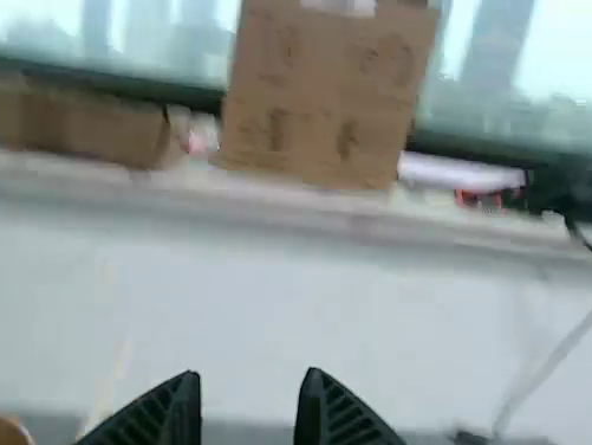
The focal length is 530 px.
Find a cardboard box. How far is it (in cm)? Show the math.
Pixel: (333, 89)
Edge pixels: (232, 66), (416, 102)
Size in the image = sqrt((416 - 232)^2 + (102 - 66)^2) = 187 px
Actual size ≈ 16.7 cm
Distance from the camera = focal length * actual size / size in the image = 530 * 16.7 / 187 = 47.3 cm
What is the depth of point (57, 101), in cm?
43.2
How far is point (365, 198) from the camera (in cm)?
51.5
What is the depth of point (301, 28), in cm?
45.7
